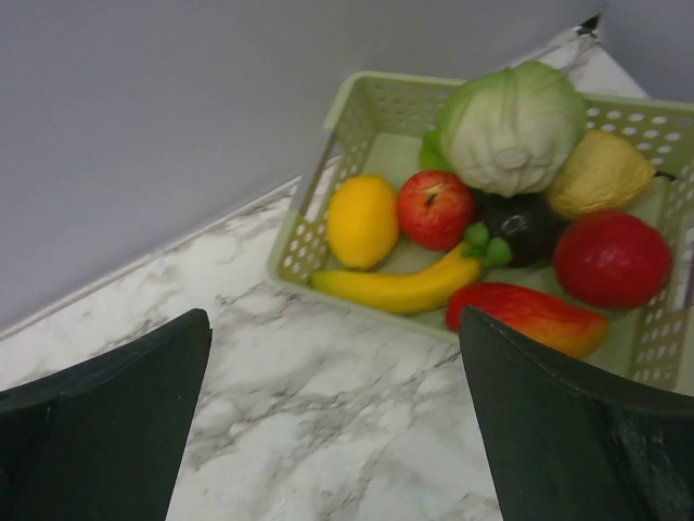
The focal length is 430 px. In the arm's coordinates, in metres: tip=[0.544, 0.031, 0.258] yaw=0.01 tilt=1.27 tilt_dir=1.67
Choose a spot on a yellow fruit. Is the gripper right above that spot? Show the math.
Yellow fruit: pixel (362, 217)
Spot straight below the gripper: (422, 388)
Offset right in the image: about -0.032 m
Offset up in the image: about 0.134 m
Image right, in the arm's axes = (cos(yaw), sin(yaw)) = (cos(0.01), sin(0.01)) = (1.000, 0.010)
Image up, in the arm's axes = (-sin(yaw), cos(yaw)) = (-0.010, 1.000)
Move = offset right * image right + offset up * image up = -0.032 * (1.000, 0.010) + 0.134 * (-0.010, 1.000) = (-0.033, 0.134) m
Goal = tip + move = (0.544, 0.031) + (-0.033, 0.134) = (0.511, 0.165) m
Length of the move = sqrt((-0.033)^2 + 0.134^2) = 0.138 m
Lined up (within 0.02 m)? 0.138 >= 0.02, so no
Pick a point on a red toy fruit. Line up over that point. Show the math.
Red toy fruit: pixel (613, 261)
Spot straight below the gripper: (422, 388)
Offset right in the image: about 0.143 m
Offset up in the image: about 0.068 m
Image right, in the arm's axes = (cos(yaw), sin(yaw)) = (cos(0.01), sin(0.01)) = (1.000, 0.010)
Image up, in the arm's axes = (-sin(yaw), cos(yaw)) = (-0.010, 1.000)
Move = offset right * image right + offset up * image up = 0.143 * (1.000, 0.010) + 0.068 * (-0.010, 1.000) = (0.142, 0.069) m
Goal = tip + move = (0.544, 0.031) + (0.142, 0.069) = (0.686, 0.100) m
Length of the move = sqrt(0.142^2 + 0.069^2) = 0.158 m
Already lined up (within 0.02 m)? 0.158 >= 0.02, so no
